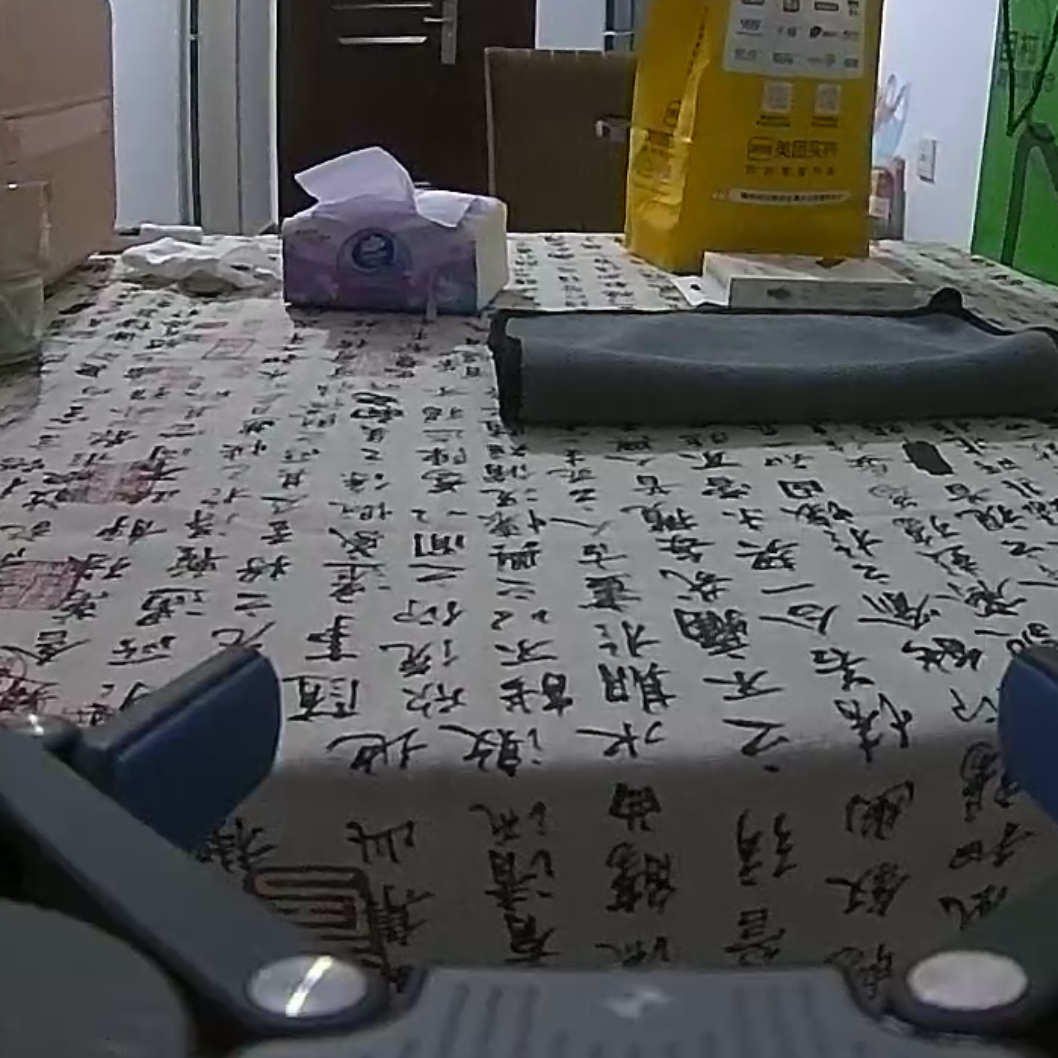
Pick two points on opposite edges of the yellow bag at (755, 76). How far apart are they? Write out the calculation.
Actual span ≈ 19.3 cm
Opposite edges: (636, 69), (874, 84)
Span in the image = √((874 - 636)² + (84 - 69)²) = 238 px
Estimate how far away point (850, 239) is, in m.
0.90
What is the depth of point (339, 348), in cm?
63.6
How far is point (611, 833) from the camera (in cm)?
27.6
